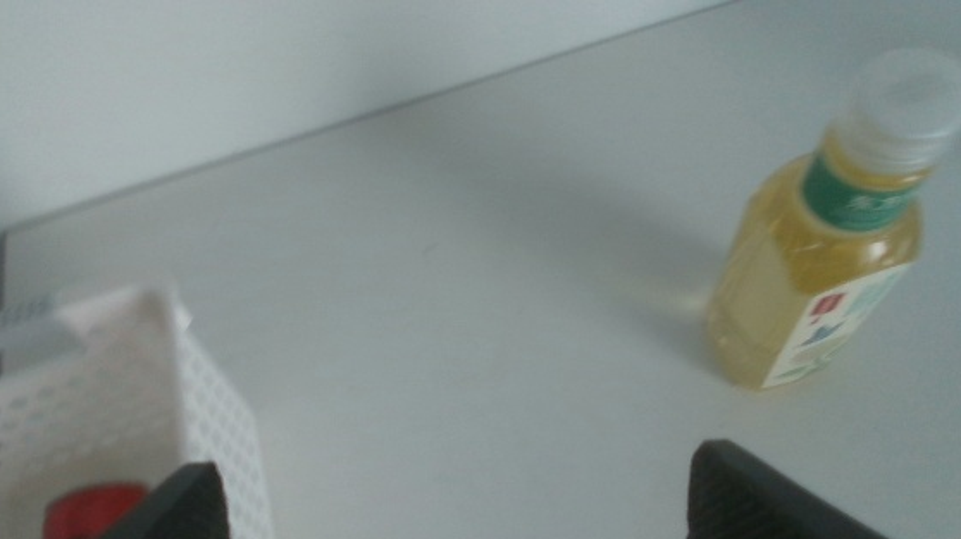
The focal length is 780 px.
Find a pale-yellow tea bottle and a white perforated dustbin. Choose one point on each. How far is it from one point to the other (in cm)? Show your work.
Pale-yellow tea bottle: pixel (820, 241), depth ≈ 31.0 cm
White perforated dustbin: pixel (216, 405), depth ≈ 38.1 cm
Offset across the image ≈ 27.1 cm
Depth offset = 38.1 - 31.0 = 7.1 cm
Total distance = √(offset across the image² + depth offset²) = √(27.1² + 7.1²) = 28.0 cm
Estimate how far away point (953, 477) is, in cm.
39.0
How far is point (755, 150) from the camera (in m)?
0.500
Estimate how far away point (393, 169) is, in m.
0.546
